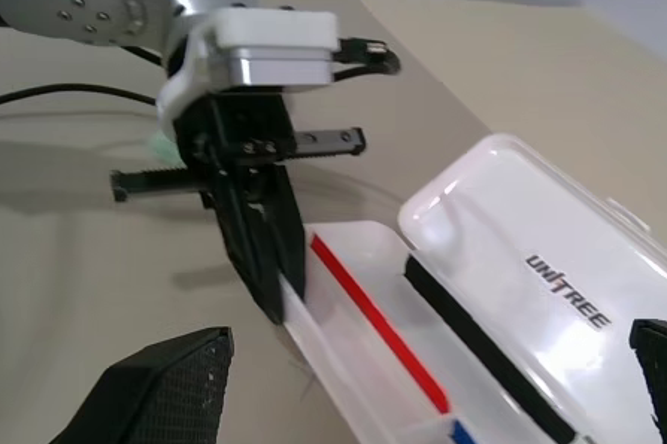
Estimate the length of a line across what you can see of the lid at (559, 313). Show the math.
Physical span ≈ 8.6 cm
Edges: (516, 364), (637, 222)
Apparent span = √((637 - 516)² + (364 - 222)²) = 187 px
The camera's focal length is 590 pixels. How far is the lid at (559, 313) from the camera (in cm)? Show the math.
Distance = focal length · physical span / apparent span = 590 · 8.6 / 187 = 27.1 cm
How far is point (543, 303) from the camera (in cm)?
27.3
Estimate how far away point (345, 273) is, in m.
0.305
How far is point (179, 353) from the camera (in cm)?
8.1
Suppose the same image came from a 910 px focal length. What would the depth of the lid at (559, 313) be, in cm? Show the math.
Distance = focal length · physical span / apparent span = 910 · 8.6 / 187 = 41.9 cm
